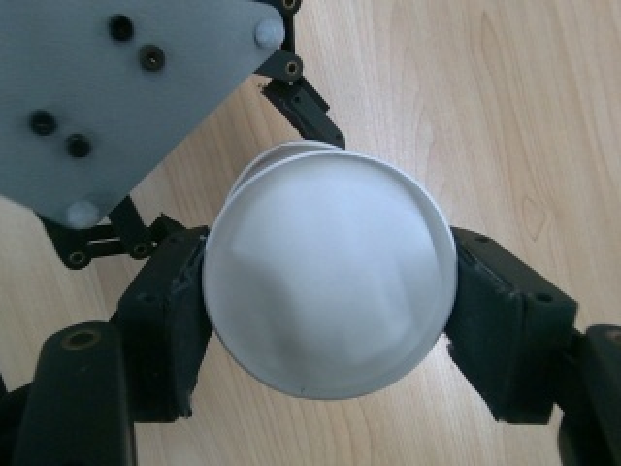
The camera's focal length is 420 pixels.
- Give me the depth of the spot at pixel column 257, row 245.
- 9 centimetres
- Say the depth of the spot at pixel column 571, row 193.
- 29 centimetres
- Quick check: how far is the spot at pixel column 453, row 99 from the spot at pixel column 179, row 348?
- 26 centimetres
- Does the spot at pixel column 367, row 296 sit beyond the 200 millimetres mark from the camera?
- No
